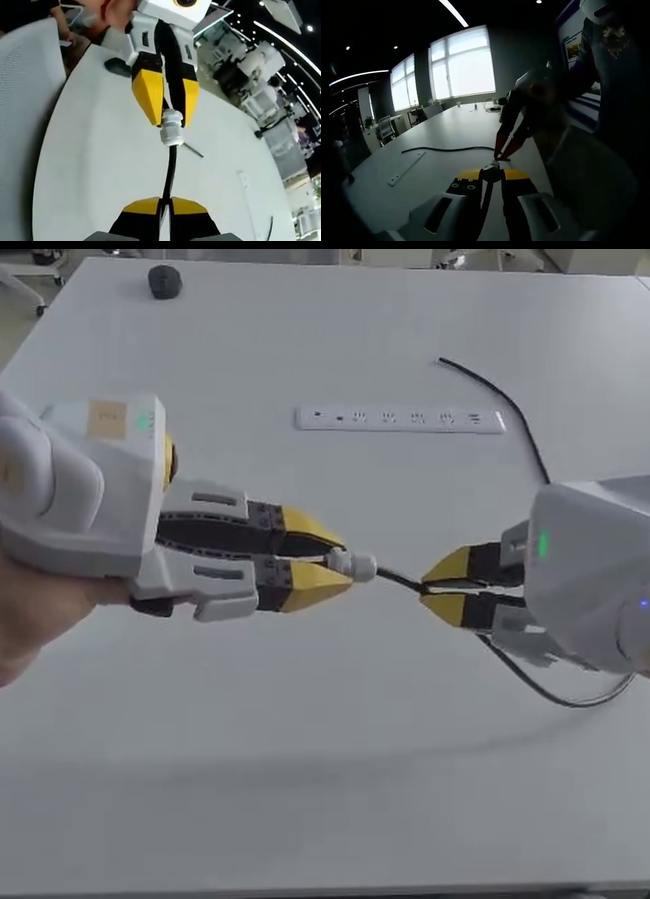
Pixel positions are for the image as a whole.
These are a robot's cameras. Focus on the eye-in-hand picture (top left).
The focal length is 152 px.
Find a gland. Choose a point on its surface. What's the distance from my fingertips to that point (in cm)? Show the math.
Where the fingertips would meet: pixel (165, 194), depth ≈ 12.5 cm
Gland: pixel (170, 125), depth ≈ 12.3 cm
Forward = object depth - fingertip depth = 12.3 - 12.5 = -0.2 cm
Right of the fingertips ≈ 0.4 cm
Down from the fingertips ≈ -6.1 cm
Straight-line distance = sqrt(forward^2 + right^2 + down^2) = sqrt((-0.2)^2 + 0.4^2 + (-6.1)^2) = 6.1 cm
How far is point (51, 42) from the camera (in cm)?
21.4
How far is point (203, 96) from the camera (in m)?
0.68
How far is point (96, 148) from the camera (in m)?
0.26
